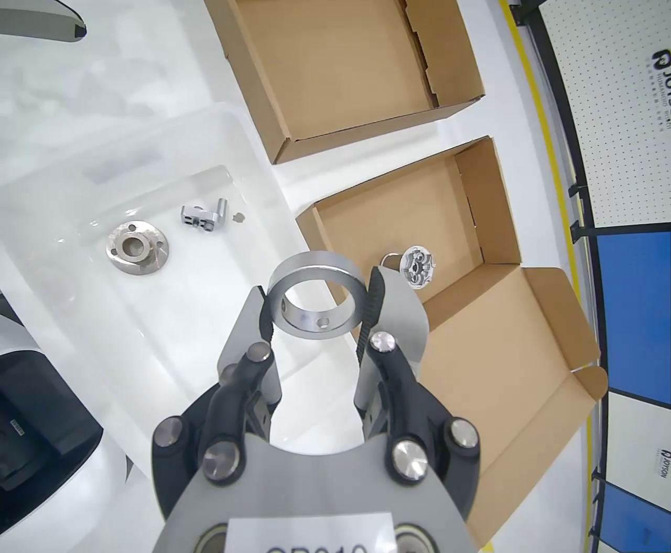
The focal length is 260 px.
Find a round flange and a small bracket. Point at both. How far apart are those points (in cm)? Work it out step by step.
Round flange: at (138, 247), depth ≈ 25.1 cm
Small bracket: at (202, 216), depth ≈ 27.1 cm
Difference in the image plane ≈ 6.5 cm
Depth difference = 27.1 − 25.1 = 2.0 cm
Straight-line distance = √(difference in the image plane² + depth difference²) = √(6.5² + 2.0²) = 6.8 cm
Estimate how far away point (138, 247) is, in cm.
25.1
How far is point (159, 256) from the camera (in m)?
0.261
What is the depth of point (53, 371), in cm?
45.6
